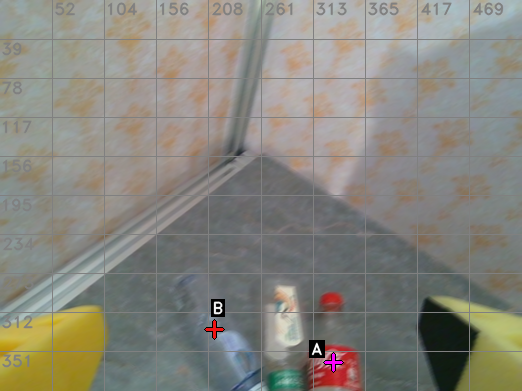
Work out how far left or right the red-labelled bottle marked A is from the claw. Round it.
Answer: 9 cm to the right.
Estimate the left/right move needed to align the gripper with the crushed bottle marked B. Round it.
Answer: 6 cm to the left.
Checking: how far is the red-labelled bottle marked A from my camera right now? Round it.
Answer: Roughly 37 cm.
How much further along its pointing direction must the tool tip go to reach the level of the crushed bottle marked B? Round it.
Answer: Roughly 20 cm.
